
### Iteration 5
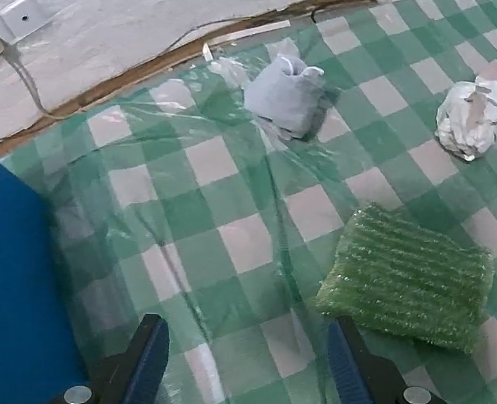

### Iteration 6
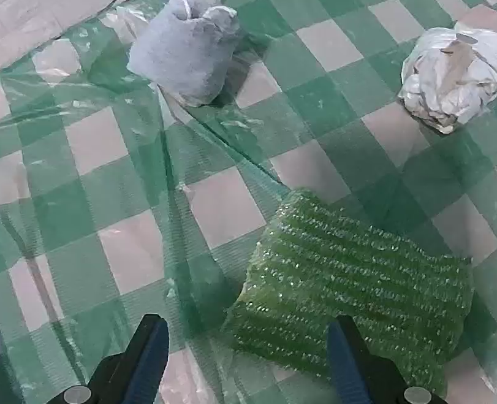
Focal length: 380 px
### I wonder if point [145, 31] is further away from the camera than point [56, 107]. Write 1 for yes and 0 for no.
0

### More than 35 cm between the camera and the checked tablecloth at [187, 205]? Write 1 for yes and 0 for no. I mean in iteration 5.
0

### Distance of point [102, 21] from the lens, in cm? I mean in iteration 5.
69.7 cm

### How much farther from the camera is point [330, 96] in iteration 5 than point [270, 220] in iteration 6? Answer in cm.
10.7 cm

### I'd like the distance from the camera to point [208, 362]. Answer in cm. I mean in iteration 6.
15.5 cm

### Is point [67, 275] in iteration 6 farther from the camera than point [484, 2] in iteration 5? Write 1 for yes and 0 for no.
0

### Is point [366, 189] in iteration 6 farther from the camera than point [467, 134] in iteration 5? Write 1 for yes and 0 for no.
0

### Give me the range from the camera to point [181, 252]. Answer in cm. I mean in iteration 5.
23.5 cm

